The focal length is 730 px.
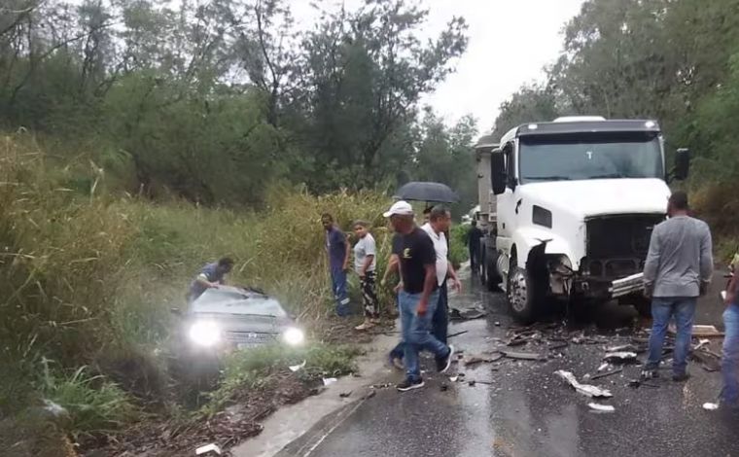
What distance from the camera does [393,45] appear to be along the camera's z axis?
33.7m

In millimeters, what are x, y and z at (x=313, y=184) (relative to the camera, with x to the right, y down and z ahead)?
(-2246, -1777, 29422)

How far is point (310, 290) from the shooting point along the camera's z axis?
1289 centimetres

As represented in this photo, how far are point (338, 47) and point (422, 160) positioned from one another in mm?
11862

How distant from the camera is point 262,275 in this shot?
46.5 feet

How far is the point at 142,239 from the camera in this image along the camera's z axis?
13.4m

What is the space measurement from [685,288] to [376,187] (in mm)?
15334

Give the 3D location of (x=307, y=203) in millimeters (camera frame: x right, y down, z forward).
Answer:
(-1384, -556, 16422)

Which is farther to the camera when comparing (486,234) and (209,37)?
(209,37)

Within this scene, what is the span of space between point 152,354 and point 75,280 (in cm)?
139

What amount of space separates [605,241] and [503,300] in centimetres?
480

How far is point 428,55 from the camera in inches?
1364

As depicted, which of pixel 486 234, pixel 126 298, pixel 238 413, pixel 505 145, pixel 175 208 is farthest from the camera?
pixel 175 208

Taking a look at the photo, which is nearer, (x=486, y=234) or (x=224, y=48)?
(x=486, y=234)

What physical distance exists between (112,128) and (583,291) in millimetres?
15377

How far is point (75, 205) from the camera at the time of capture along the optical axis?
8.44 metres

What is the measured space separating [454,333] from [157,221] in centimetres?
851

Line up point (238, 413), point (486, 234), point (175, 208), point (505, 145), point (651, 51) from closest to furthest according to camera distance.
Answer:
point (238, 413) < point (505, 145) < point (486, 234) < point (175, 208) < point (651, 51)

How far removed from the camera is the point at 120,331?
8375 millimetres

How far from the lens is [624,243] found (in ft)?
30.2

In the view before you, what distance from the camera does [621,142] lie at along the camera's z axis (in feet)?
35.3

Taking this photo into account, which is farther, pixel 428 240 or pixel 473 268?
pixel 473 268

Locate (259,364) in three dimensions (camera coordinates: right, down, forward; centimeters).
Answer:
(-121, 149, 806)
